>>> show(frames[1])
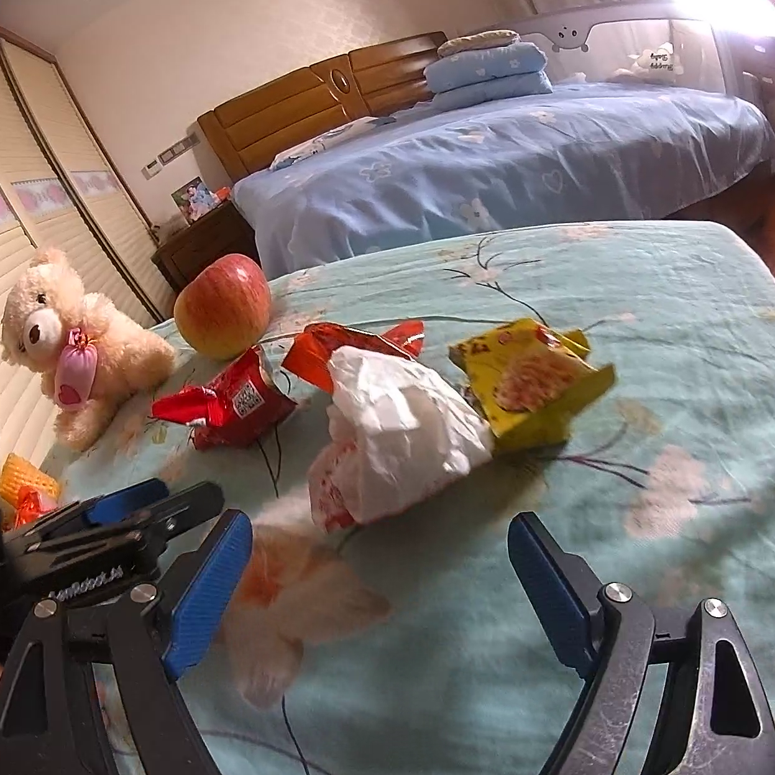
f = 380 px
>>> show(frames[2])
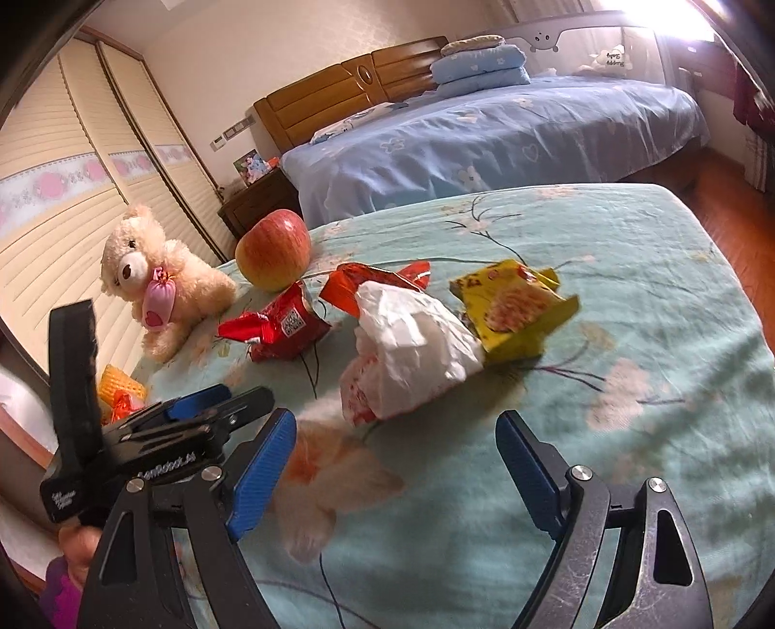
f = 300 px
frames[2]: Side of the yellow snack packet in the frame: right.
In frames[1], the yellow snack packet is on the right.
